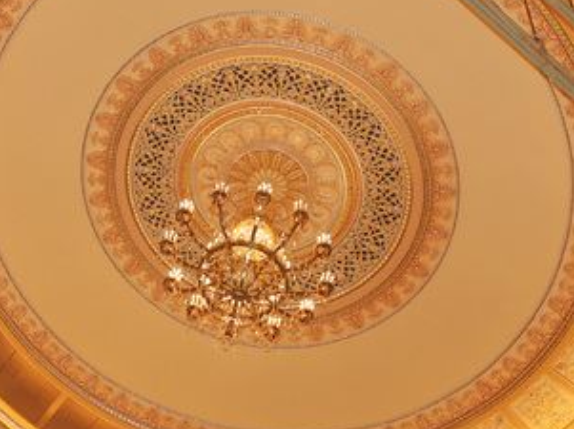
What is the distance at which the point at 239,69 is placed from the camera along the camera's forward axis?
9.52m

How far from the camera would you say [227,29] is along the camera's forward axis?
932 cm

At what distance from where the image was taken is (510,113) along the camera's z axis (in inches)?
369

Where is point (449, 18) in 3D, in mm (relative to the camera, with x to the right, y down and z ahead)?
(1455, -1778, 9076)

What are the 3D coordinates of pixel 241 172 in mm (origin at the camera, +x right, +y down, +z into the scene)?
(-471, -424, 9929)

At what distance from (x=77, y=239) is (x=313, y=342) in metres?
2.73

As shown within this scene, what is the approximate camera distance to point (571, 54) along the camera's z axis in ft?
28.0

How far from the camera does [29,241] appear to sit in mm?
9965

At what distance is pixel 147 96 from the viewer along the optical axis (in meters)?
9.56

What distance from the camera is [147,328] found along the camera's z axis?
10.5 m

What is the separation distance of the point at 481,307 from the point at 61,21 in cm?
507

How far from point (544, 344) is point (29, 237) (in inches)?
211

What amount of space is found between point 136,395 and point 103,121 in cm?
308

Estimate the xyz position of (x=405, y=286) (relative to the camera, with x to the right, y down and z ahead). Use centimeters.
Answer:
(122, 75, 1030)

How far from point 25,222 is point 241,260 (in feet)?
8.72

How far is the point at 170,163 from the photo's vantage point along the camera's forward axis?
9.86 metres

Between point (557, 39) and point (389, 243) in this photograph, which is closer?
point (557, 39)

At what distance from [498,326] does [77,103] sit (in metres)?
4.84

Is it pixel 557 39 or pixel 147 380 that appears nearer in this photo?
pixel 557 39

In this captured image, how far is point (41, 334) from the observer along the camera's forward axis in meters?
10.3

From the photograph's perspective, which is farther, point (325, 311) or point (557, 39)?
point (325, 311)
